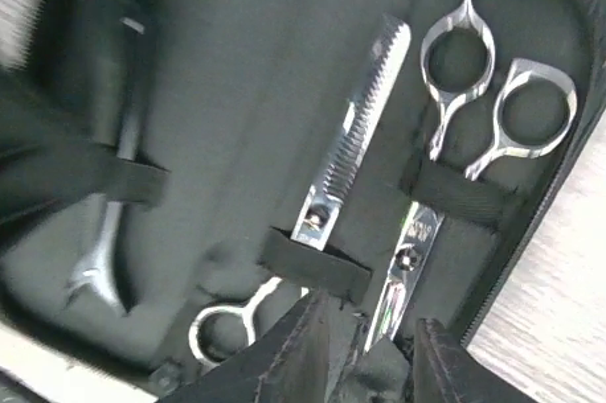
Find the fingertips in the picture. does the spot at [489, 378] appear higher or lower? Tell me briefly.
The spot at [489, 378] is lower in the picture.

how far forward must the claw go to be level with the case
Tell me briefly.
The case: 0.113 m.

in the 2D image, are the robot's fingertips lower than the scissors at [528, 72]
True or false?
True.

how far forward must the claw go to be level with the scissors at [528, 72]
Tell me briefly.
The scissors at [528, 72]: 0.093 m.

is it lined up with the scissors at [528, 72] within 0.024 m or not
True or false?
false

